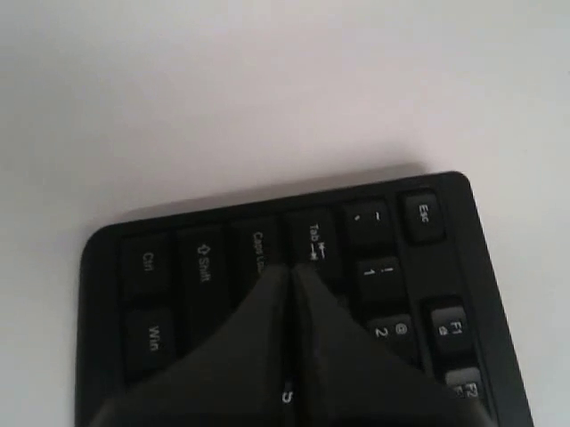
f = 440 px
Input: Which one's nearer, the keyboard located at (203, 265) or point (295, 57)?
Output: The keyboard located at (203, 265).
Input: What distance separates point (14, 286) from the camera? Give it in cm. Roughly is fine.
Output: Around 16 cm.
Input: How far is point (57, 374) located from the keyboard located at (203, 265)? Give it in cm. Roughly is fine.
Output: Around 7 cm.
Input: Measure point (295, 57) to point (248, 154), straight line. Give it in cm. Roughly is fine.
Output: Around 5 cm.
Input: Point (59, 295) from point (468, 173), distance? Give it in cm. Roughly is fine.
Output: Around 16 cm.
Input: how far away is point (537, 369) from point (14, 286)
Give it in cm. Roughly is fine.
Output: Around 19 cm.
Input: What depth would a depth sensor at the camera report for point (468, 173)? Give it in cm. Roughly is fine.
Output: Around 17 cm.
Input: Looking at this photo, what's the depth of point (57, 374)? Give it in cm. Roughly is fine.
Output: Around 16 cm.
